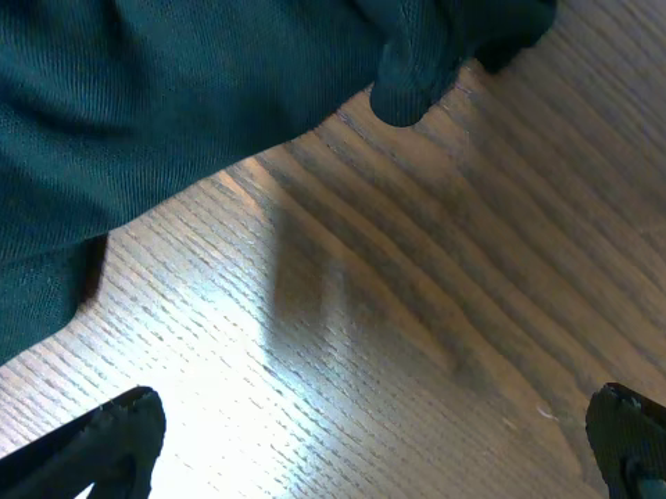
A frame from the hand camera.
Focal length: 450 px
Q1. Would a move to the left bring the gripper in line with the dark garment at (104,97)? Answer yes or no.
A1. yes

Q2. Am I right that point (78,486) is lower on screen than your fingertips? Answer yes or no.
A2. Yes.

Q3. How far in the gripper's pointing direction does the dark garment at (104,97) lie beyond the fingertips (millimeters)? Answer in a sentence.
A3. Along where the gripper points, the separation between its tips and the dark garment at (104,97) is 58 millimetres.

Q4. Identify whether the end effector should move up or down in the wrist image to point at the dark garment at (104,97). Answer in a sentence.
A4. In the wrist camera image, pointing straight at the dark garment at (104,97) requires the gripper to move up.

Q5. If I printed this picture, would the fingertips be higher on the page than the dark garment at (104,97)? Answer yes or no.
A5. No.

